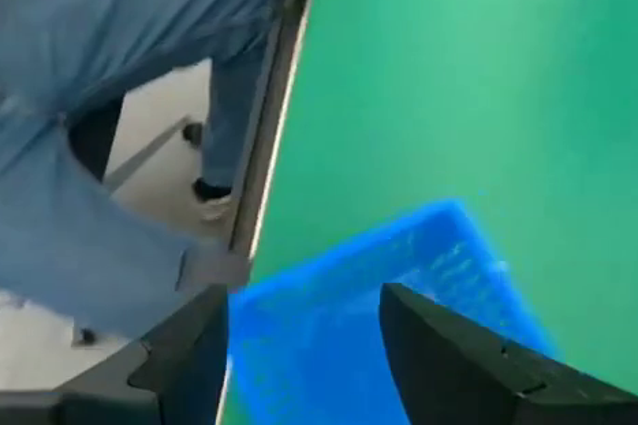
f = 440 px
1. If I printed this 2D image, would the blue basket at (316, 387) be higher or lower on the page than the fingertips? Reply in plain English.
The blue basket at (316, 387) is lower in the 2D image.
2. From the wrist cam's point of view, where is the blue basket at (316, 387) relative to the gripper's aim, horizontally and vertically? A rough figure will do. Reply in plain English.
Shift 0.02 meters right and 0.09 meters down.
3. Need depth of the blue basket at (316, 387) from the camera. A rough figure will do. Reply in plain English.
Looks like 0.22 meters.
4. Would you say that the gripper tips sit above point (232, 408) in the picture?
Yes.
